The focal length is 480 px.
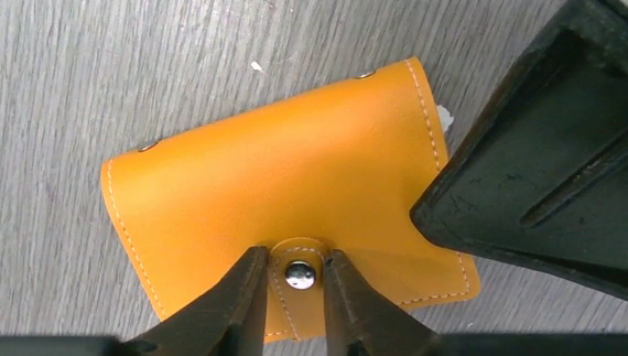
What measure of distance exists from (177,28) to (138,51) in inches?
0.60

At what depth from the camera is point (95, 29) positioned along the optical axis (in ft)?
0.500

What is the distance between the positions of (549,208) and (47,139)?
15.7cm

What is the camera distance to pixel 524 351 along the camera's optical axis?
0.033 meters

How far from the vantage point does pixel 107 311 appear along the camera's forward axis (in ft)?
0.598

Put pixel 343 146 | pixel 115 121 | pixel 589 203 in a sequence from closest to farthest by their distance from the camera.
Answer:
pixel 589 203 < pixel 343 146 < pixel 115 121

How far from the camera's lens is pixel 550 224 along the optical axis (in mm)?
109

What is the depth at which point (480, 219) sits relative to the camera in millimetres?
123

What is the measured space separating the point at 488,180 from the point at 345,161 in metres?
0.041

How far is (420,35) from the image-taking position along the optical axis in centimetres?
15.1

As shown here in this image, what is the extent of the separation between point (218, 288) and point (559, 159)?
78 millimetres

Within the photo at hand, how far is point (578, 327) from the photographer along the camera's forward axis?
0.587 feet

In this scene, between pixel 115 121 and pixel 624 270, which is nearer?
pixel 624 270

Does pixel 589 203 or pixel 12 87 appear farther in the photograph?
pixel 12 87

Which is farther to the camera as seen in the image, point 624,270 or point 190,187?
point 190,187

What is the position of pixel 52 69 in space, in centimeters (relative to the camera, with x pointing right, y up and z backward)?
(-8.7, 3.6, -15.6)

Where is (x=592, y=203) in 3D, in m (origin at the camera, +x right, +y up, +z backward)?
(0.058, -0.005, -0.100)

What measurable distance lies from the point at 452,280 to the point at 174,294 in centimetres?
8.9

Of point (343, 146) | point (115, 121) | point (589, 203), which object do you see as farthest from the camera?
point (115, 121)

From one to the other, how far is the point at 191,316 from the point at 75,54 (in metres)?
0.109

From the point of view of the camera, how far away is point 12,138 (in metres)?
0.163

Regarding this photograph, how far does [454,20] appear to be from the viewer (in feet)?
0.490

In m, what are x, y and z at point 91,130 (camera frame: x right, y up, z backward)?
(-0.076, 0.016, -0.162)
